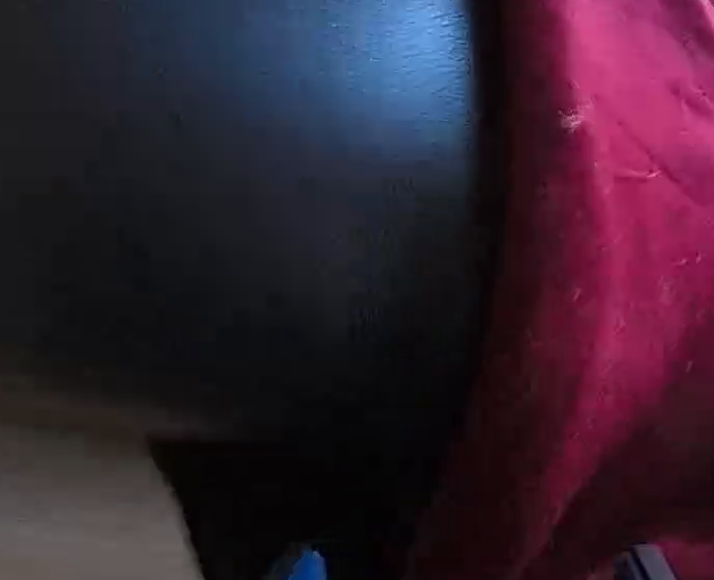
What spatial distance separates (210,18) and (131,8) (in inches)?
0.70

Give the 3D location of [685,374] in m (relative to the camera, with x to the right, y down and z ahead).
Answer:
(0.088, 0.021, 0.155)

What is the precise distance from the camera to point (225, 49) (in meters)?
0.13

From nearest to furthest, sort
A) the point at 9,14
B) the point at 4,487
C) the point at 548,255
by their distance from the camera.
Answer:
1. the point at 9,14
2. the point at 548,255
3. the point at 4,487

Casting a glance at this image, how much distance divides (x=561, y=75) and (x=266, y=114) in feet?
0.24

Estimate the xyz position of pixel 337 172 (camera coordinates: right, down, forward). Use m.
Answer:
(-0.004, -0.025, 0.134)

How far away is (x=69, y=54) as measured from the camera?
0.11 m

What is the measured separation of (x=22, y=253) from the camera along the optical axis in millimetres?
100

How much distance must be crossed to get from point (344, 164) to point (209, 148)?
2.9 centimetres

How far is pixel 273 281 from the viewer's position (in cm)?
12.3

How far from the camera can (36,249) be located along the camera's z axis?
10.2 cm

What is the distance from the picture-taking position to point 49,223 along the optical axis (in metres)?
0.10

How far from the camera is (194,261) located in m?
0.12

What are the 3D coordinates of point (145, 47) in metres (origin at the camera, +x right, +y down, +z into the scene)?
(-0.045, -0.051, 0.121)

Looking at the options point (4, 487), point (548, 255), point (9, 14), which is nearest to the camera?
point (9, 14)

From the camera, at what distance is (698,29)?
7.91 inches

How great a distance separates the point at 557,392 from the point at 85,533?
0.48m

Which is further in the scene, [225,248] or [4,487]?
[4,487]

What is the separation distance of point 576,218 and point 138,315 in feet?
0.31

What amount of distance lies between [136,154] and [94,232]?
17mm

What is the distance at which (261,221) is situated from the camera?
0.12 metres
